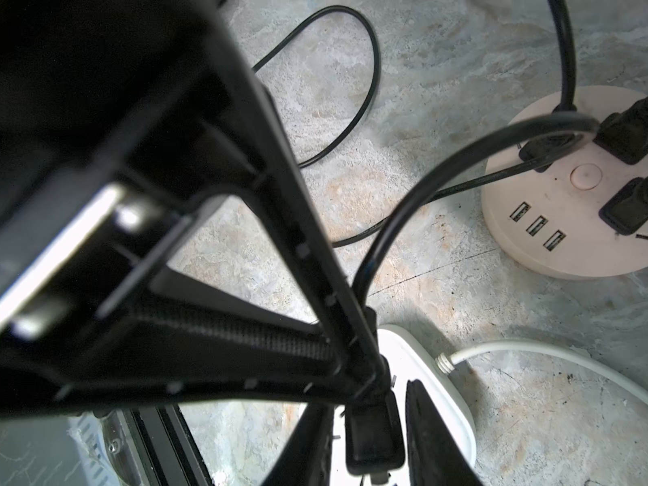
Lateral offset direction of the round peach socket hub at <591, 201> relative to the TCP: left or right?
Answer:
right
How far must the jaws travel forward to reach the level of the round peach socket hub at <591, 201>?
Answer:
87 mm
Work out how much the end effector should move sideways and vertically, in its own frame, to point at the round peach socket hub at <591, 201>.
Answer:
right by 128 mm, up by 37 mm
